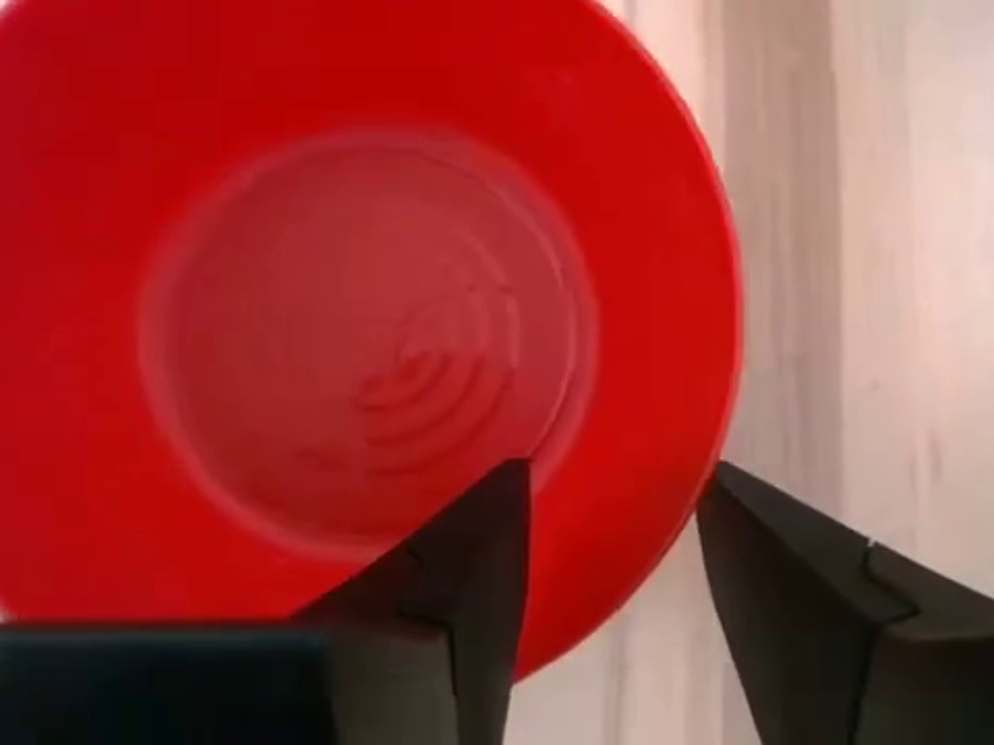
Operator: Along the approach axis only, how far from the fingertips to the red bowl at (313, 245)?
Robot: The red bowl at (313, 245): 33 mm.
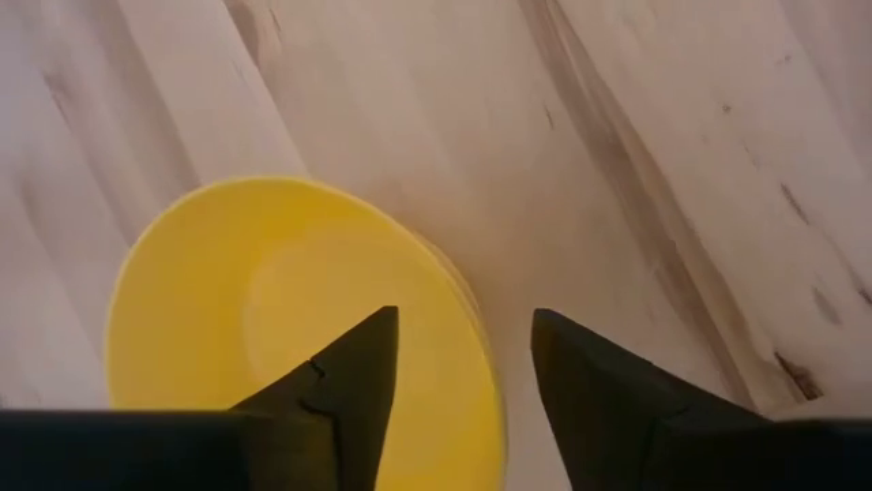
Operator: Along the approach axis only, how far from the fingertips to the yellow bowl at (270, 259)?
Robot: The yellow bowl at (270, 259): 59 mm.
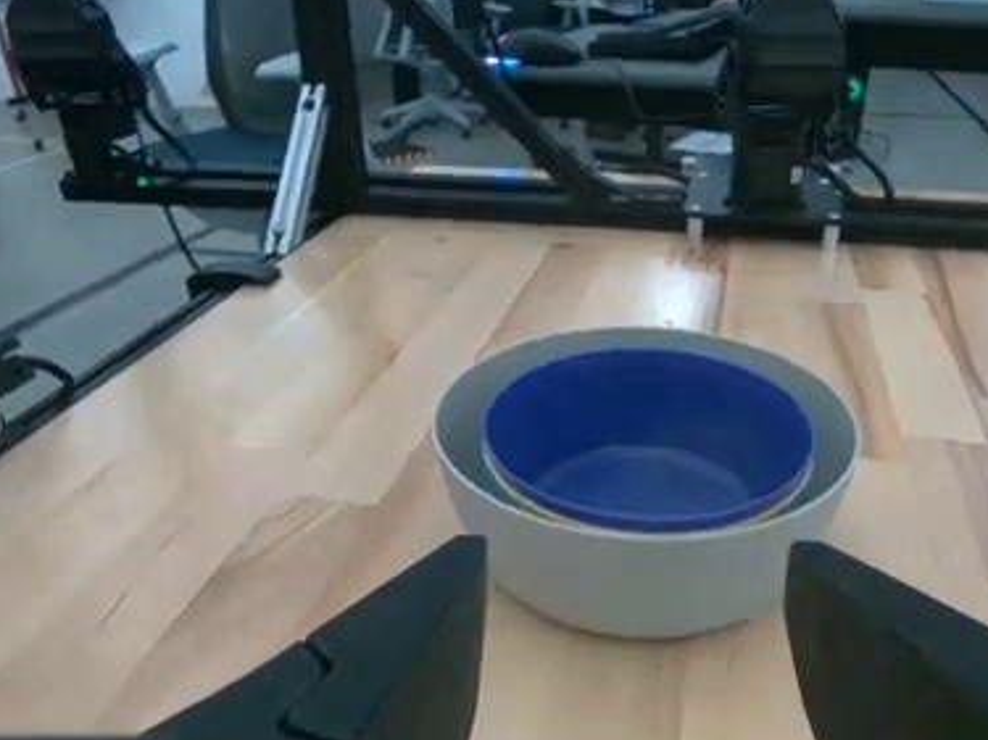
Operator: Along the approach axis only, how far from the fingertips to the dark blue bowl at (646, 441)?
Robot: The dark blue bowl at (646, 441): 258 mm.
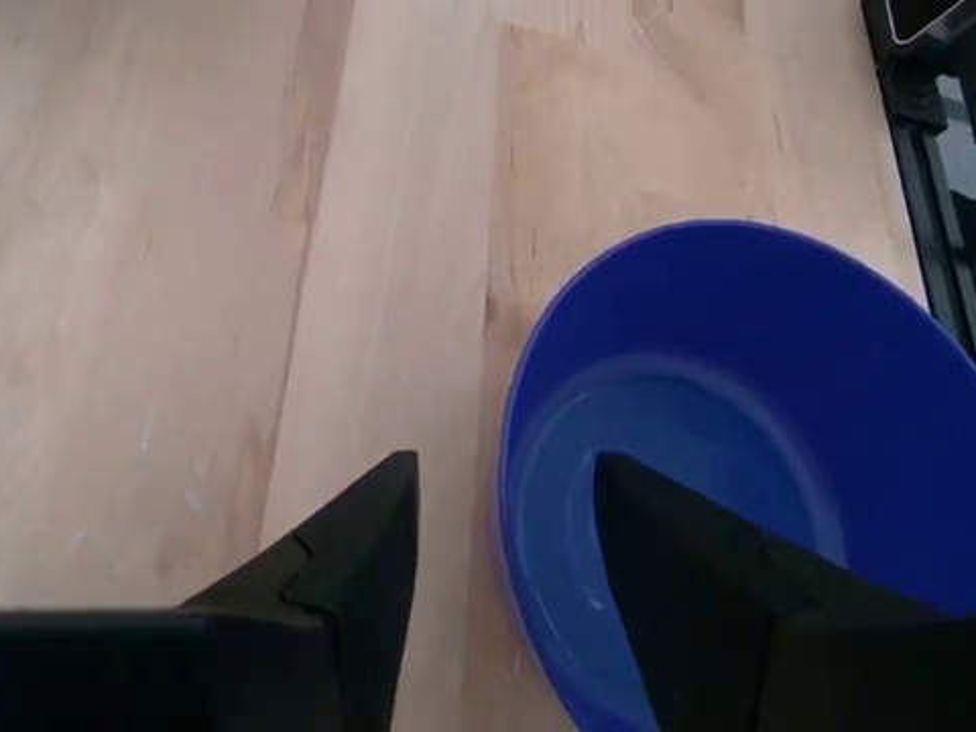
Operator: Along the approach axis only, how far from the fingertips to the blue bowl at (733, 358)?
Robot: The blue bowl at (733, 358): 79 mm.
